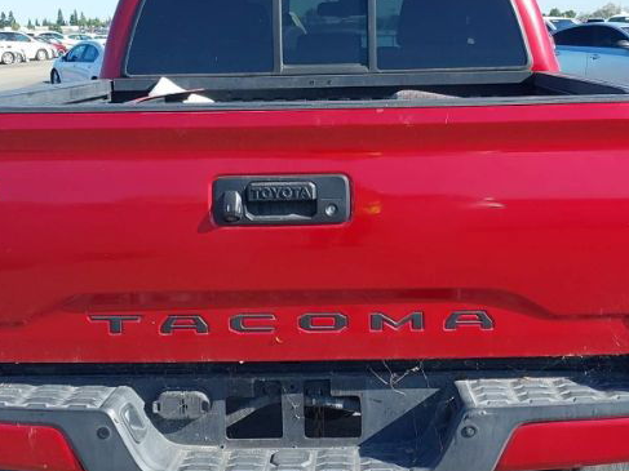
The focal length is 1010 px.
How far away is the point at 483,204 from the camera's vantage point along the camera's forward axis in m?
2.82

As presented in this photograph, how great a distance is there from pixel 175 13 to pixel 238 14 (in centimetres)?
30

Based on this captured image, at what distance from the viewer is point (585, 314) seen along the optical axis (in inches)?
116

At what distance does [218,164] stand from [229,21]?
6.74 feet

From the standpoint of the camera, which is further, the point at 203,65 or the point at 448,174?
the point at 203,65

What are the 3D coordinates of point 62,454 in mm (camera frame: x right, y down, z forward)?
(-716, 623, 2905)

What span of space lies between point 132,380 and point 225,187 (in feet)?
2.19

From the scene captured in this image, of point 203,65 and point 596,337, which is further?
point 203,65

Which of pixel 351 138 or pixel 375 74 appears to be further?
pixel 375 74

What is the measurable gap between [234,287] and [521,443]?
3.03ft

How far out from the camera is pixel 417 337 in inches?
116

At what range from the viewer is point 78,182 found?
2844mm

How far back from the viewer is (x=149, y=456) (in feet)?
9.52

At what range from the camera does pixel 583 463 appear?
2946 millimetres

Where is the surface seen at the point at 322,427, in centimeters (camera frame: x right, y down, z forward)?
(2, 59, 311)

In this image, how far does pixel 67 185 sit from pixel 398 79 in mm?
2169

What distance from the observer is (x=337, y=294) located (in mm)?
2920

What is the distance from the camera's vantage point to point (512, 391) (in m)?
2.93

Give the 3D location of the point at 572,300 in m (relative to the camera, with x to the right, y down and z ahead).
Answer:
(0.75, 0.19, 2.91)

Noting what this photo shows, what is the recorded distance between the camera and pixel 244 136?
281 cm

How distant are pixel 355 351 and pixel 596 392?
703 millimetres
